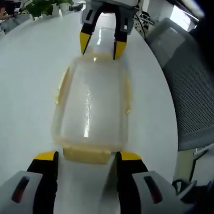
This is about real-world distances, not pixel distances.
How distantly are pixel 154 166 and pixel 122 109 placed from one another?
0.115m

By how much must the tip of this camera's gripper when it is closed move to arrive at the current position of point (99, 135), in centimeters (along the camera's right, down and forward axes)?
(1.2, -1.1, 0.7)

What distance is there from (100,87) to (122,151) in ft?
0.355

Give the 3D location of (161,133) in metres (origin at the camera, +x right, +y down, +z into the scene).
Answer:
(0.102, 0.047, 0.147)

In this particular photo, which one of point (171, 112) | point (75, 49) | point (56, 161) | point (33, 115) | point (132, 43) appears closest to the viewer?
point (56, 161)

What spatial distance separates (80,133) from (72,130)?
0.013 metres

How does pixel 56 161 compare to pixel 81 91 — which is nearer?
pixel 56 161

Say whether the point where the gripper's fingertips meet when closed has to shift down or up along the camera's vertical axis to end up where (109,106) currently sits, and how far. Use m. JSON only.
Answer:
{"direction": "up", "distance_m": 0.052}

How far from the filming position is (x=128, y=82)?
0.575ft

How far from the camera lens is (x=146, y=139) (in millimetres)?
138

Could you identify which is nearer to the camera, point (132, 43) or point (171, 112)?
point (171, 112)

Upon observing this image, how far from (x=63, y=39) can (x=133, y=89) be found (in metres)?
0.259

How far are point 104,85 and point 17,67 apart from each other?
243mm

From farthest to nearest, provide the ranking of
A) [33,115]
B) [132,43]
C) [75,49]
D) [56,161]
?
[132,43] > [75,49] > [33,115] > [56,161]

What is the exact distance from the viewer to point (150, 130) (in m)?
0.145

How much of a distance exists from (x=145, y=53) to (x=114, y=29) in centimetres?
18.8

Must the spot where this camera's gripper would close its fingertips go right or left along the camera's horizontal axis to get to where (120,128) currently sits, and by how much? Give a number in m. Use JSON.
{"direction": "right", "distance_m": 0.043}

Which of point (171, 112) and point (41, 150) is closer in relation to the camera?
point (41, 150)

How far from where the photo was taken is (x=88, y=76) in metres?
0.166

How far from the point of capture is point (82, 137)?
0.123m

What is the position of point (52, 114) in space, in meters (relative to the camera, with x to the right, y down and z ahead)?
(-0.084, 0.012, 0.128)

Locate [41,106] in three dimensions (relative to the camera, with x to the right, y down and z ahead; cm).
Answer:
(-10.8, -0.1, 12.9)

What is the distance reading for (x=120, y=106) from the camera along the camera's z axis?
0.499 feet

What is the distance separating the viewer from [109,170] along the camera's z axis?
11.2cm

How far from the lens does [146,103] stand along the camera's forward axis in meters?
0.164

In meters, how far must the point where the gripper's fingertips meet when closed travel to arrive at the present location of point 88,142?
0.003

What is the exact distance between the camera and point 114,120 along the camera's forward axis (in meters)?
0.142
